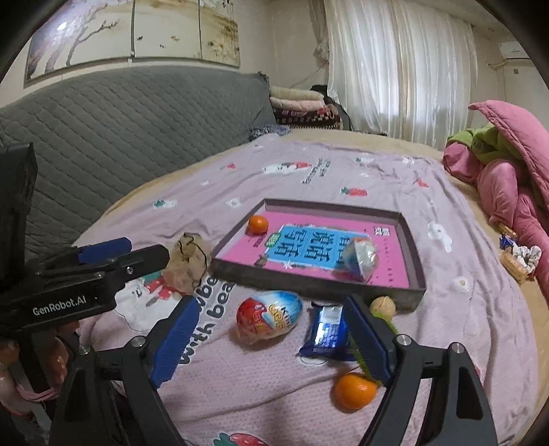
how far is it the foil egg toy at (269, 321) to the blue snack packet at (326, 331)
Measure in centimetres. Approximately 6.2 cm.
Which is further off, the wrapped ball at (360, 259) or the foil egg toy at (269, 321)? The wrapped ball is farther.
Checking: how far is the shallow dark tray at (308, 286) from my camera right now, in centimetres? Around 25.7 cm.
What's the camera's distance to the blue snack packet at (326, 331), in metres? Somewhere near 0.202 m.
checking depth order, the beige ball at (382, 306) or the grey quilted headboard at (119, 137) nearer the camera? Going with the beige ball.
